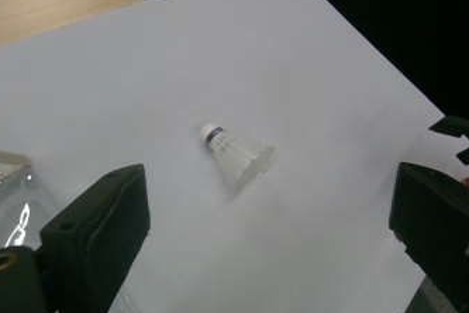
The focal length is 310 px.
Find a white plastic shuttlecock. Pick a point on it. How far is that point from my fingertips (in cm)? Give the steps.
Where the fingertips would meet: at (265, 181), depth ≈ 11.4 cm
White plastic shuttlecock: at (244, 155), depth ≈ 29.6 cm
Ahead = object depth - fingertip depth = 29.6 - 11.4 = 18.2 cm
Right of the fingertips ≈ -0.5 cm
Down from the fingertips ≈ -1.2 cm
Straight-line distance = √(ahead² + right² + down²) = √(18.2² + (-0.5)² + (-1.2)²) = 18.2 cm
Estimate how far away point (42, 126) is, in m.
0.30
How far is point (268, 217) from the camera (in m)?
0.33
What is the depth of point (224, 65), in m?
0.40
